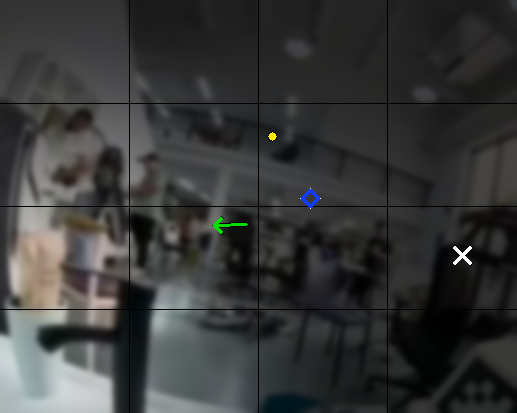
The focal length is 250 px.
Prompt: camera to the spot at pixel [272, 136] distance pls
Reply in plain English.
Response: Roughly 642 cm from the viewpoint.

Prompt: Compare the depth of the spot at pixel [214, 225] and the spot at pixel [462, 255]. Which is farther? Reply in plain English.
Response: The spot at pixel [214, 225].

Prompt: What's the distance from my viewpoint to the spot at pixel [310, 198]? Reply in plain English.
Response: That's 633 cm.

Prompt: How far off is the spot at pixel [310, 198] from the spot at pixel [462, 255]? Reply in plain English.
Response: Roughly 568 cm.

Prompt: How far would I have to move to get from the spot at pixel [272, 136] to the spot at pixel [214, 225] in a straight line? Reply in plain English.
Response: About 252 cm apart.

